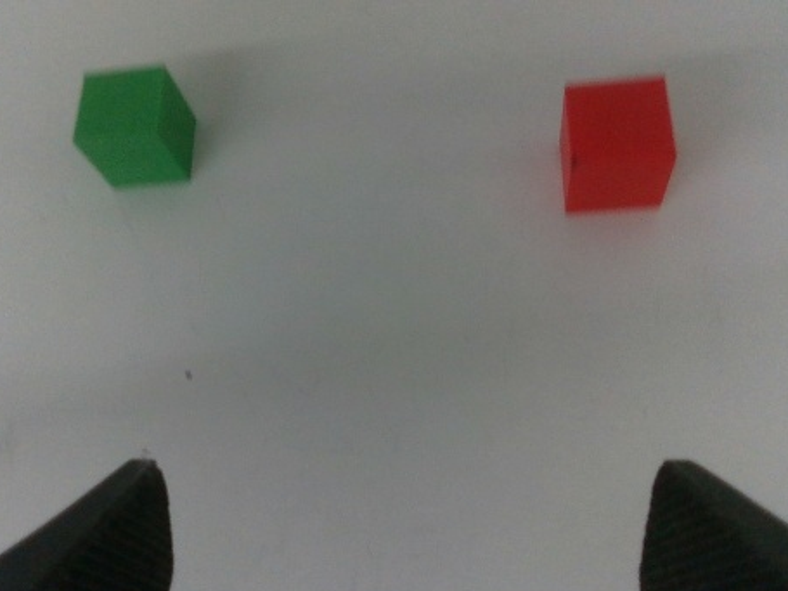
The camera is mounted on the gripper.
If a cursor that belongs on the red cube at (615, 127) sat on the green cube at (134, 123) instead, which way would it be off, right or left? left
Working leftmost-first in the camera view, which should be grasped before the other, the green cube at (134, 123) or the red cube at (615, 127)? the green cube
